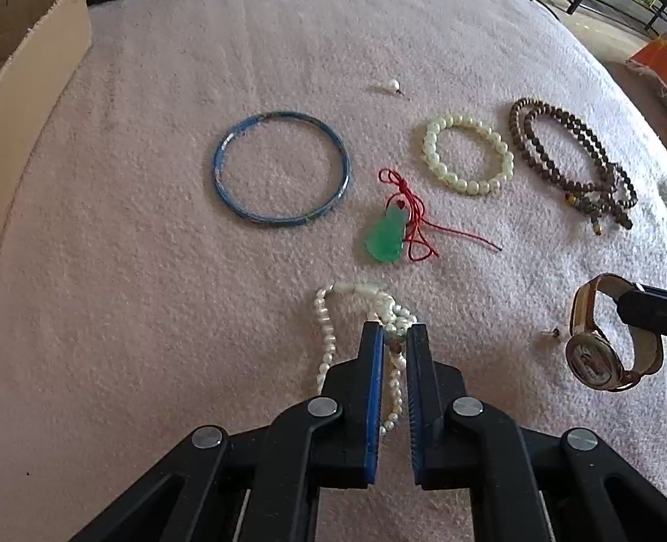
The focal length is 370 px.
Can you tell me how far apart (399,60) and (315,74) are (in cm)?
6.8

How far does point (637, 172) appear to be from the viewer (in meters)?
0.246

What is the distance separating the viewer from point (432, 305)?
16.7 cm

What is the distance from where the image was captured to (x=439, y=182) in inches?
7.71

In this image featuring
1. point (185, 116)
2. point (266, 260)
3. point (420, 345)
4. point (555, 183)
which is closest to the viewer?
point (420, 345)

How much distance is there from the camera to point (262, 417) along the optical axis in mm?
138

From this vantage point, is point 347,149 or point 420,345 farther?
point 347,149

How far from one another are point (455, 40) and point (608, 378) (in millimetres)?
281

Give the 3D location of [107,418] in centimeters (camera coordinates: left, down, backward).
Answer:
(9.6, 6.2, -12.6)

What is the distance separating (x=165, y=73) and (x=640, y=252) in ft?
1.161

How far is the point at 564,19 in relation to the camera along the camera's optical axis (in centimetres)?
111.8

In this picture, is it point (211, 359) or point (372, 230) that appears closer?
point (211, 359)

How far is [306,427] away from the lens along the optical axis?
0.232 feet

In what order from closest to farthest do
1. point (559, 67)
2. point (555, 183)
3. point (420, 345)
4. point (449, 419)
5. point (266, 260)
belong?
1. point (449, 419)
2. point (420, 345)
3. point (266, 260)
4. point (555, 183)
5. point (559, 67)

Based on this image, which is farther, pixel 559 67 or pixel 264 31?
pixel 559 67

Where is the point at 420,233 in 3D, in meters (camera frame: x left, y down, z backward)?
(-0.043, -0.018, -0.179)

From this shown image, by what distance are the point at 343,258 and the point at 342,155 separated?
58 millimetres

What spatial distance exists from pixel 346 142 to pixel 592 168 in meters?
0.194

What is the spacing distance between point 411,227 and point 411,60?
0.143 m

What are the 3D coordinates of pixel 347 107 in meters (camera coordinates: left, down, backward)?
(-0.006, -0.096, -0.205)

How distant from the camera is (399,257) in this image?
0.174 metres

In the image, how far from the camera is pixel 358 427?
0.239ft

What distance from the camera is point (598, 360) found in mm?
134
